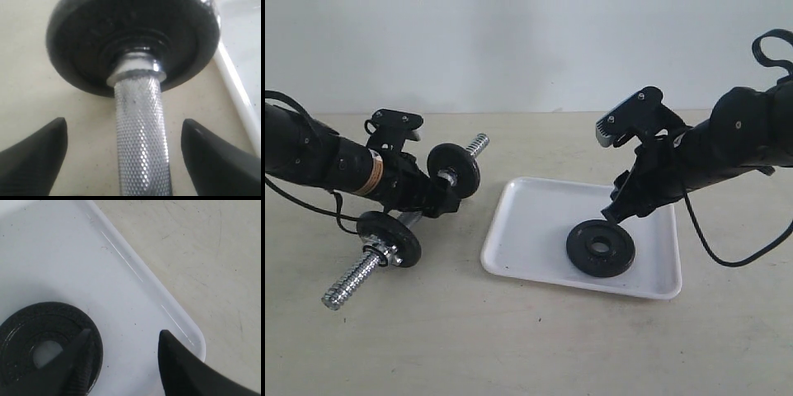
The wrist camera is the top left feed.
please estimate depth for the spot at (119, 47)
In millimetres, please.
approximately 91 mm
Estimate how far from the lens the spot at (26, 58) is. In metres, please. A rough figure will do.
approximately 0.15 m
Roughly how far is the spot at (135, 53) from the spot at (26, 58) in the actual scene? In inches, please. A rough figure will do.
approximately 4 in
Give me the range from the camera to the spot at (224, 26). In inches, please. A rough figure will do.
approximately 7 in
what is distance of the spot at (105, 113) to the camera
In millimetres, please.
approximately 143 mm
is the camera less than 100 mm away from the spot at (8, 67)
no
